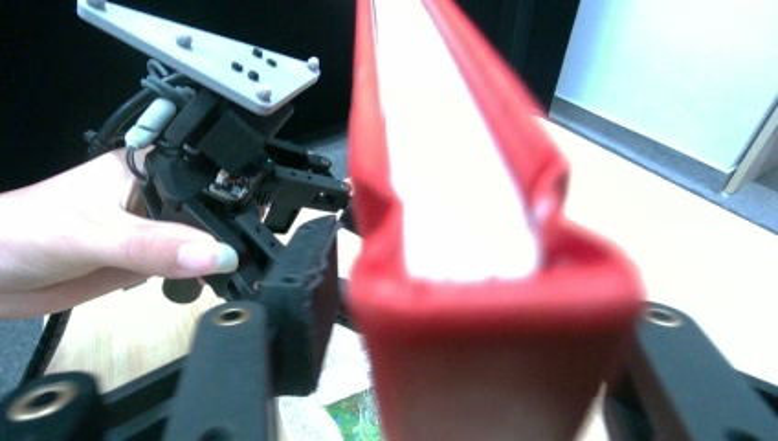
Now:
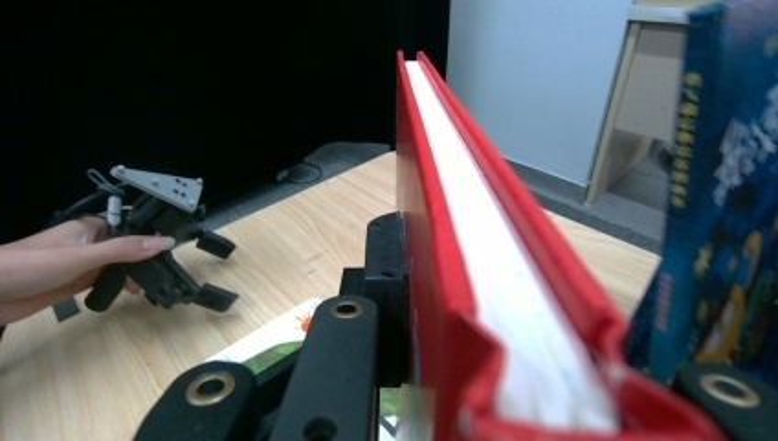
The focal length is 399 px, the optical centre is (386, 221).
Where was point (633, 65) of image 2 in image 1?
out of view
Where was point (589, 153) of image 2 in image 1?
[747, 132]
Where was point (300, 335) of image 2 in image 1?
hidden
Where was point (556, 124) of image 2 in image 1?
[708, 90]
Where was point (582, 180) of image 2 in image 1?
[727, 165]
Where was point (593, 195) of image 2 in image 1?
[736, 184]
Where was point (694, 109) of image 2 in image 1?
out of view
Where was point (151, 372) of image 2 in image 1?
hidden
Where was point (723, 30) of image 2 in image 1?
out of view
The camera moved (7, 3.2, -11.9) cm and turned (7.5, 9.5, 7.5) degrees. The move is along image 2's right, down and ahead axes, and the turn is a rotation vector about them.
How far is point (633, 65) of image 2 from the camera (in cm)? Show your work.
In image 1: out of view, so can't triangulate
Estimated depth ≈ 128.3 cm
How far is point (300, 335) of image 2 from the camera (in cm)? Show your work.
In image 1: hidden, so can't triangulate
Estimated depth ≈ 37.7 cm
